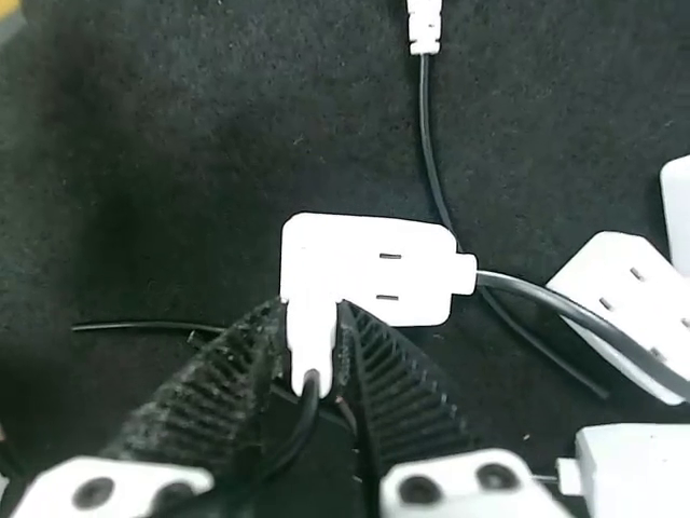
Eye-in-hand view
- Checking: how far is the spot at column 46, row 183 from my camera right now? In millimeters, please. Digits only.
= 154
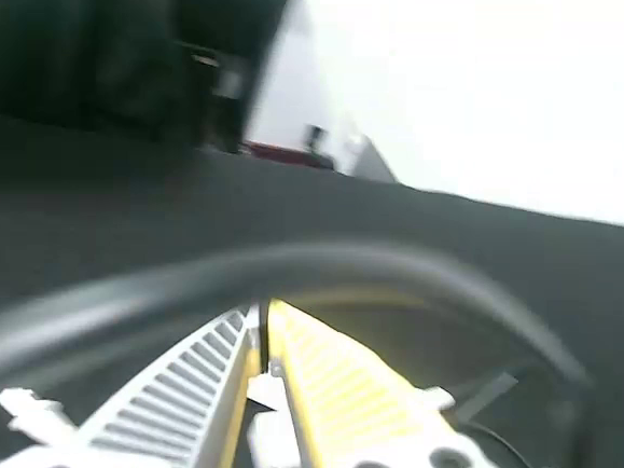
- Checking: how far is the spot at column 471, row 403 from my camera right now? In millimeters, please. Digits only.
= 349
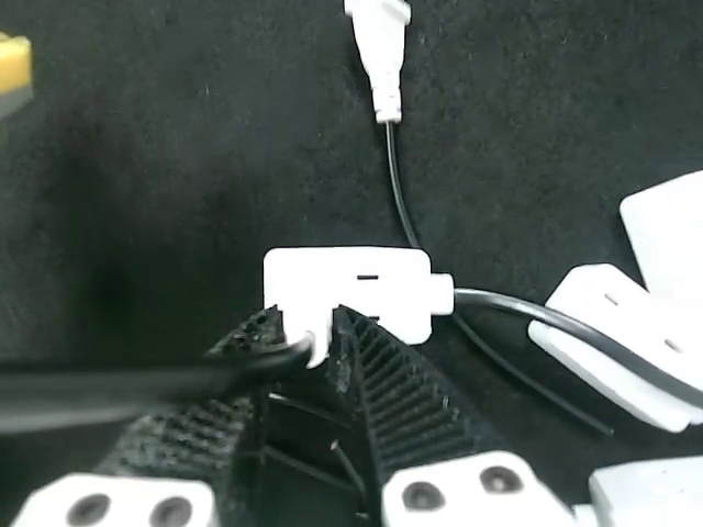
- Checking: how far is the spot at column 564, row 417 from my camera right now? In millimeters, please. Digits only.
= 160
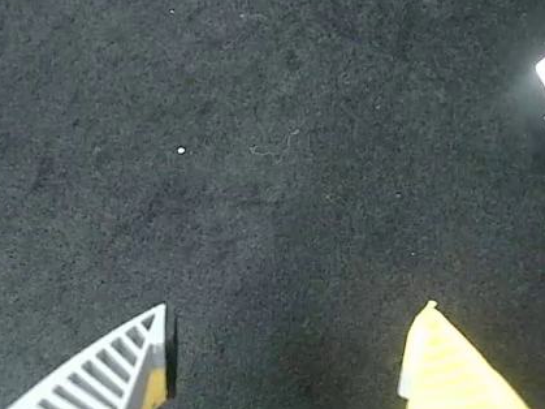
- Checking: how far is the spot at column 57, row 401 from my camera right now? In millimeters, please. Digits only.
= 94
